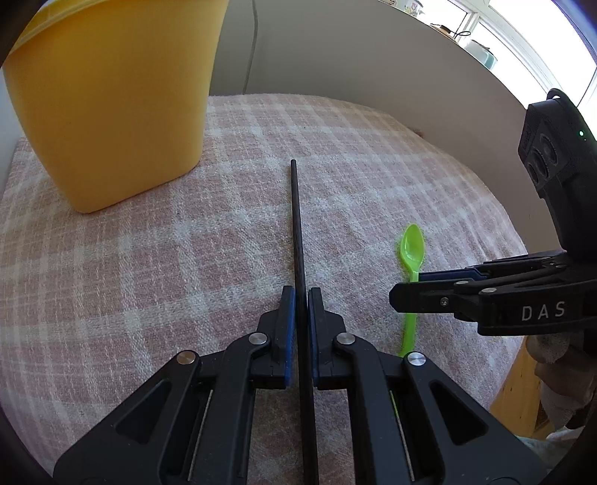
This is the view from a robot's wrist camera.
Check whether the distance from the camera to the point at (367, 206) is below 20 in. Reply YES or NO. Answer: YES
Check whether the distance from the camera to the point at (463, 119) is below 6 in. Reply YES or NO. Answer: NO
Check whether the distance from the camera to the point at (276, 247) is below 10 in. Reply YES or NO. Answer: YES
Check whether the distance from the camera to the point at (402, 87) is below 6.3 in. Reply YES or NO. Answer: NO
